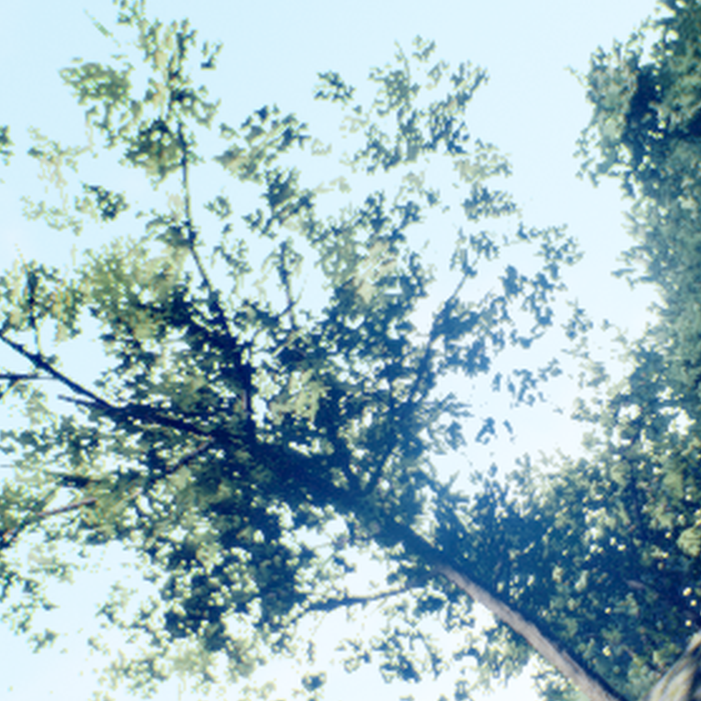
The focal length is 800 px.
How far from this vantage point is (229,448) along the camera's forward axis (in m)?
18.4

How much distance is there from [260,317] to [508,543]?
10242 mm

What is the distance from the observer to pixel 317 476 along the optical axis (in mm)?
19778

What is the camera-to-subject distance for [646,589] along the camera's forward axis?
4147 cm

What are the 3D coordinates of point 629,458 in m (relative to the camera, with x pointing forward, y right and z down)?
(46.76, 17.03, 6.62)

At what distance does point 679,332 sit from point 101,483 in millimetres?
25226

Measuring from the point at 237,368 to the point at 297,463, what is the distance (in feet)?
9.68

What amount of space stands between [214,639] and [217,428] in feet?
19.1

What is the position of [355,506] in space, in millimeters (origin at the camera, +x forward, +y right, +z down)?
(19245, 173, 3756)

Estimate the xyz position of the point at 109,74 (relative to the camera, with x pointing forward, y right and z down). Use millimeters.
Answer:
(19425, -5106, -5981)

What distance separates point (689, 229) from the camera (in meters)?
33.7

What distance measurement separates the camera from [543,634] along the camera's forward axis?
1799 cm

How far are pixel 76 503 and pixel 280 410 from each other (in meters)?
5.81

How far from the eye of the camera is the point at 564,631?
45.8 meters

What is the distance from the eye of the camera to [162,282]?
18063 mm

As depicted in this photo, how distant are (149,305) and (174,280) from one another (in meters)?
0.82

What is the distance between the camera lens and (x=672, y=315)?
105 ft

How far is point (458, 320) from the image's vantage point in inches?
794
